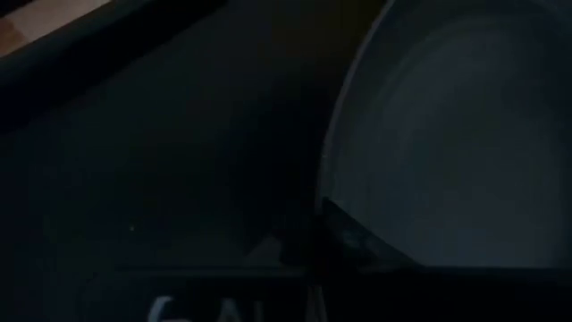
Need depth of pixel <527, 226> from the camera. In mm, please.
159 mm.
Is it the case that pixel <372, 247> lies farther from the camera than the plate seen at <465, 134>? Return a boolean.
False
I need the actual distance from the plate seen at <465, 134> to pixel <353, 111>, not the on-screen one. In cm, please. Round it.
6 cm.
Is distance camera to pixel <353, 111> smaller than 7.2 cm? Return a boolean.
False
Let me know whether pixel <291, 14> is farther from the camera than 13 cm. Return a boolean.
True
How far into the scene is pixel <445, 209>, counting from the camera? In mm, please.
144 mm.
